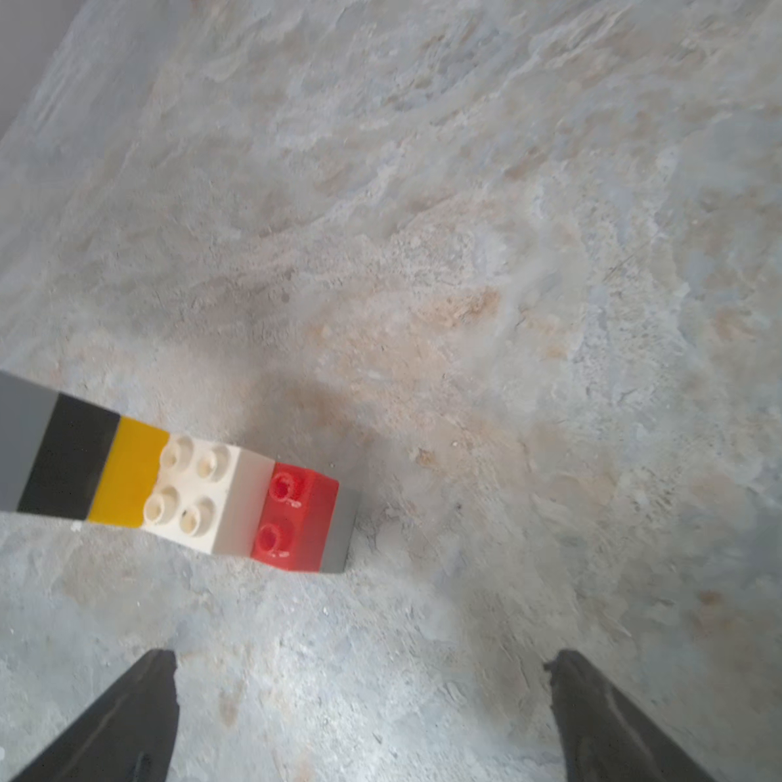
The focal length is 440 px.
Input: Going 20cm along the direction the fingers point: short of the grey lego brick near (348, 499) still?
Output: No
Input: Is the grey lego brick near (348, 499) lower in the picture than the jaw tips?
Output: No
